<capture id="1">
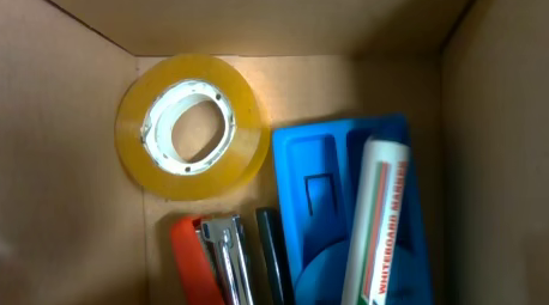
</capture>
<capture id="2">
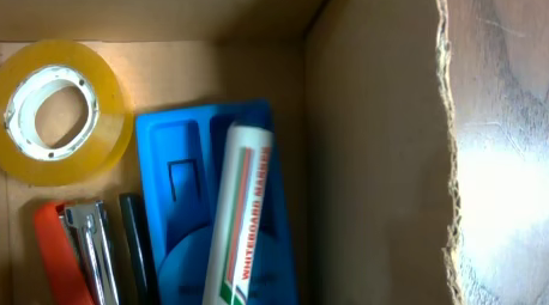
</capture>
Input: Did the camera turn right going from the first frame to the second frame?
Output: Yes
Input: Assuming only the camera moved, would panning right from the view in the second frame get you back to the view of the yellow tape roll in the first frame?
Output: No
